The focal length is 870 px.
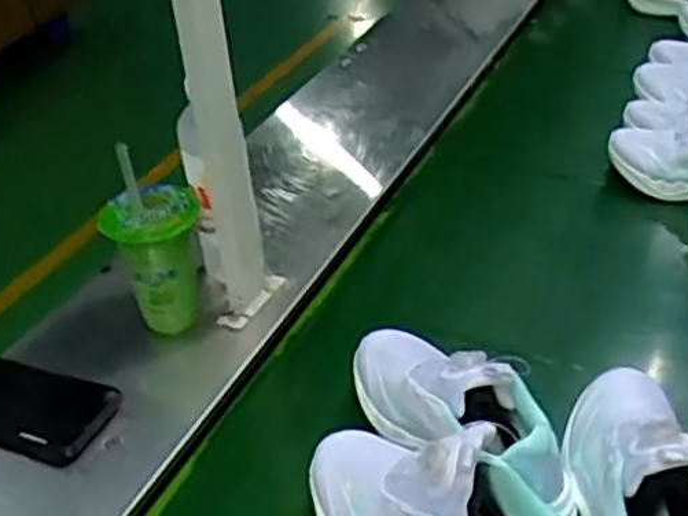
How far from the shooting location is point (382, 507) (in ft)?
2.054

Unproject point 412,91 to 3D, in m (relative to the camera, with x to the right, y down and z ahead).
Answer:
(0.116, -0.282, 1.464)

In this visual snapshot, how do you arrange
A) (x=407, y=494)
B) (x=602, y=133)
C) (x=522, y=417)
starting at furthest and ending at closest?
(x=602, y=133) > (x=522, y=417) > (x=407, y=494)

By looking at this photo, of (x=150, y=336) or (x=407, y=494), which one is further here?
(x=150, y=336)

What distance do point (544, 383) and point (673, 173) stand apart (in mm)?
343

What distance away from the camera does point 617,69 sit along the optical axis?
48.86 inches

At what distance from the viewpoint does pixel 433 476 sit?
1.920 ft

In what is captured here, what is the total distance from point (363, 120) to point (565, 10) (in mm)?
624

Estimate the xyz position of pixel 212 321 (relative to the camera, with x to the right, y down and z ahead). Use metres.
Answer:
(-0.135, 0.065, 0.887)

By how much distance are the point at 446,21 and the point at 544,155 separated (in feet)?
1.905

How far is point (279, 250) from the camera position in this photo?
95.2 cm

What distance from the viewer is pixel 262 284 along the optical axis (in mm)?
895

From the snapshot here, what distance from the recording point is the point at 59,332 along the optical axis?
2.849 feet

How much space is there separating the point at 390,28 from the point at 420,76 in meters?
0.099

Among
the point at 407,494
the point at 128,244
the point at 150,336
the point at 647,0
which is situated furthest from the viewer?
the point at 647,0

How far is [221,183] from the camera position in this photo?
82.8 cm

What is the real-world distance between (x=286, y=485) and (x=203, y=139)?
345mm

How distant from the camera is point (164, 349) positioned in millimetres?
871

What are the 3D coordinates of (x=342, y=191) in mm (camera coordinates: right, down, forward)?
(-2, -82, 1072)

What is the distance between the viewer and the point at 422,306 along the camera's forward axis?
3.005ft

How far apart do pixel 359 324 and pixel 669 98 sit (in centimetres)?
52.9

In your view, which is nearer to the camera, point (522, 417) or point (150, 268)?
point (522, 417)
